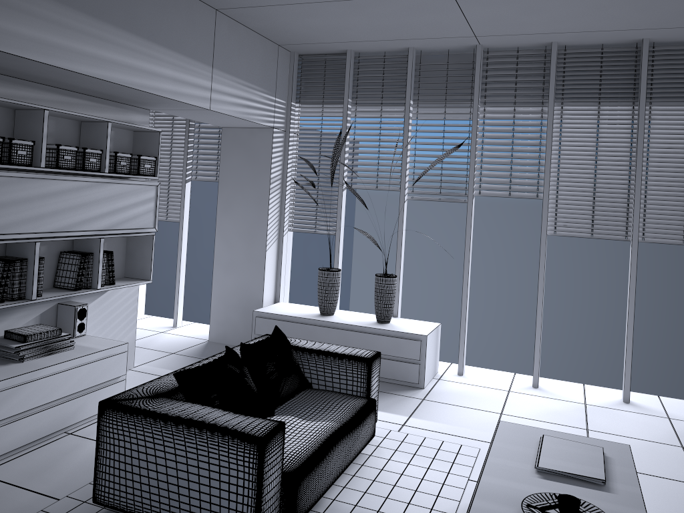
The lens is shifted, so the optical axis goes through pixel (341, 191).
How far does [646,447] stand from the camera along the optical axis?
3982 mm

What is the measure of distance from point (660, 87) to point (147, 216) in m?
4.39

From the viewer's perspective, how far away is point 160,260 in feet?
39.7

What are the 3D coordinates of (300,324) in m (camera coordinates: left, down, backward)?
(0.38, 1.22, -5.36)

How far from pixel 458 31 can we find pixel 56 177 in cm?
337

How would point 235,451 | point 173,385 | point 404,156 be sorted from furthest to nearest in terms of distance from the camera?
point 404,156
point 173,385
point 235,451

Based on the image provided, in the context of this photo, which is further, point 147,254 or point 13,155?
point 147,254

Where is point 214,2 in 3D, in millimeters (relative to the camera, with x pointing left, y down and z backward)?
(1012, -1501, -4682)

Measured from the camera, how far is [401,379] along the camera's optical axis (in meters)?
5.00

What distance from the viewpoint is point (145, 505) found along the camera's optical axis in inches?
104

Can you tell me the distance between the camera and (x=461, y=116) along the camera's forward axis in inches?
261

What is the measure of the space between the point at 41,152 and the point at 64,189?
29 centimetres

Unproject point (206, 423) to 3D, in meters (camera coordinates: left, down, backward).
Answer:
(0.59, 1.01, -2.55)

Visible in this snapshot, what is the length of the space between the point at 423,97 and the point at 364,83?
25.9 inches

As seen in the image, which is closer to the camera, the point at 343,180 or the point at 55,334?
the point at 55,334

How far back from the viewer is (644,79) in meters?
4.94

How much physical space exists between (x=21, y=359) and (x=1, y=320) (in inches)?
16.7

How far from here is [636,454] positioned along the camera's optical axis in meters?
3.86

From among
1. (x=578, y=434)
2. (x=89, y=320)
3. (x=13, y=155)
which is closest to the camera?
(x=13, y=155)

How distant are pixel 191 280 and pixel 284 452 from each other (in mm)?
10477

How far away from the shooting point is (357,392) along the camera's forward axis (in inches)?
149

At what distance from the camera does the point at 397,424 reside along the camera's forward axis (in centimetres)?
413

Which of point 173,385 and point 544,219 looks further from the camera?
point 544,219
